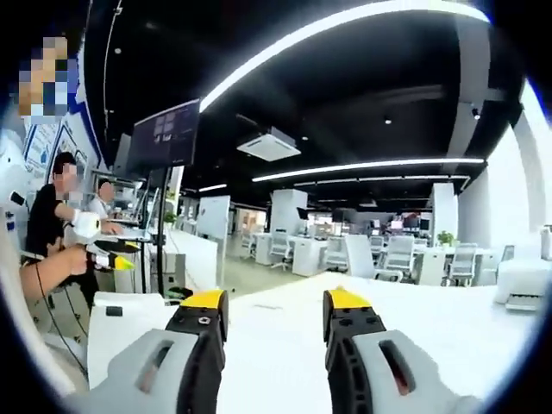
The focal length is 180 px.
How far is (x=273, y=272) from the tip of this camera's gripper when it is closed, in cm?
382.4

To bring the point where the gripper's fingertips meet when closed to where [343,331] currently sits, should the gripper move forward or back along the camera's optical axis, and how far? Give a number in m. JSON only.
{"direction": "back", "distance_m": 0.065}

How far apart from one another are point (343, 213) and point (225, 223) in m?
2.89

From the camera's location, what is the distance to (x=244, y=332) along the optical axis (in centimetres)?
36.3

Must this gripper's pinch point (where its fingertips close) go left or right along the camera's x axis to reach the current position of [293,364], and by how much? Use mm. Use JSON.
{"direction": "right", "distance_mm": 24}

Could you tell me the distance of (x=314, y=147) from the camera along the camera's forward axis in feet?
11.70

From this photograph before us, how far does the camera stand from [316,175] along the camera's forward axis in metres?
4.71

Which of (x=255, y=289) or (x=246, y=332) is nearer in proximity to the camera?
(x=246, y=332)

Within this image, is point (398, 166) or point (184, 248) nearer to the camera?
point (184, 248)

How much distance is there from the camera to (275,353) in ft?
0.95

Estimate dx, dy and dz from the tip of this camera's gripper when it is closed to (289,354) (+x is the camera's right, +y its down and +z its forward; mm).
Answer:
(18, 244, 162)

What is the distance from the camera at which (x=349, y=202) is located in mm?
4740

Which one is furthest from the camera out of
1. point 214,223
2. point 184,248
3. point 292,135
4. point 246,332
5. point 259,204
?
point 259,204

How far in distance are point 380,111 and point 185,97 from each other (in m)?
2.95

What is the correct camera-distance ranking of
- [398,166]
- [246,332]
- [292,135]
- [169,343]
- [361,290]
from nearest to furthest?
[169,343]
[246,332]
[361,290]
[292,135]
[398,166]

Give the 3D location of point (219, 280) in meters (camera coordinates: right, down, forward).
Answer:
(-0.743, 0.941, 2.209)

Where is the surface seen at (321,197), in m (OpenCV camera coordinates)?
(1.273, -0.335, 4.941)

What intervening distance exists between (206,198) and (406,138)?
3.77 meters

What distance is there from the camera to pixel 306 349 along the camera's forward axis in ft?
1.00

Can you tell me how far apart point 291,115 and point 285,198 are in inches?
95.38

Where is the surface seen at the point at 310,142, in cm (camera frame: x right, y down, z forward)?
(71.0, -134.7, 342.1)

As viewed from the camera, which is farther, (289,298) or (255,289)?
(255,289)

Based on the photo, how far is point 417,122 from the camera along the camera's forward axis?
2048 millimetres

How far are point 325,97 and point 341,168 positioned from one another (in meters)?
2.13

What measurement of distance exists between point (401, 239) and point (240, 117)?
10.811 ft

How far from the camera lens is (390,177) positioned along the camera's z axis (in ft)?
13.74

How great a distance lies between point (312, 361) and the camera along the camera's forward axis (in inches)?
10.29
